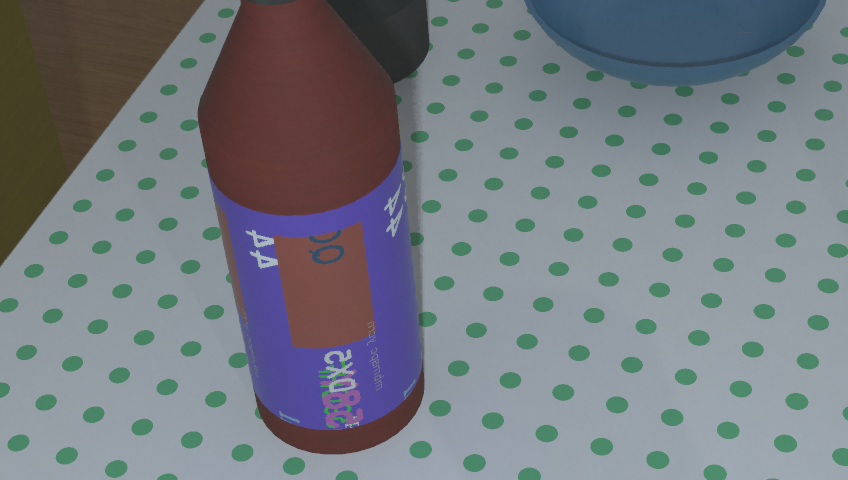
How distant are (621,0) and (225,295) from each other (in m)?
0.271

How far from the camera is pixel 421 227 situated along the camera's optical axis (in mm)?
739

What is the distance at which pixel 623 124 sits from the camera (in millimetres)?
781

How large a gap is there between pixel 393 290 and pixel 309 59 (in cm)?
10.6

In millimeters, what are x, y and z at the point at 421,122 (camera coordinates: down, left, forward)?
(-56, 1, 793)

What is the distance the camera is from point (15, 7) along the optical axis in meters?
1.140

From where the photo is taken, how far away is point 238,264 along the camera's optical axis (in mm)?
593

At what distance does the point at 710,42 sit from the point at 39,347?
0.355 m

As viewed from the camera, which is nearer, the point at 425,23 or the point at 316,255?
the point at 316,255

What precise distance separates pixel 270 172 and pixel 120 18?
61.00 inches

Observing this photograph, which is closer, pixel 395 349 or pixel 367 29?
pixel 395 349

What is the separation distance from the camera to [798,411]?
2.126 ft

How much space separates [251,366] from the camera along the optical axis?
0.641 metres

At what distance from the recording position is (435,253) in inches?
28.60

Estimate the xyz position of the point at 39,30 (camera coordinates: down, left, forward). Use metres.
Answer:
(-0.258, 0.473, 2.036)

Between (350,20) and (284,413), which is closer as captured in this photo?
(284,413)

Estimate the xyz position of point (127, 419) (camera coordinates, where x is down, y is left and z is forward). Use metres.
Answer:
(0.072, 0.120, 0.668)

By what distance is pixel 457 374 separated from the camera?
2.212 feet

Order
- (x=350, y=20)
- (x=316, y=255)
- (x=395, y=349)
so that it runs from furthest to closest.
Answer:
(x=350, y=20) → (x=395, y=349) → (x=316, y=255)

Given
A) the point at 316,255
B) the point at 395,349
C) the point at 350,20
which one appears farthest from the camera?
the point at 350,20

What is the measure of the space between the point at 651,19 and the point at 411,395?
0.911ft

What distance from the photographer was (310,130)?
0.543 m

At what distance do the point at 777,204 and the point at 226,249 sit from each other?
266mm
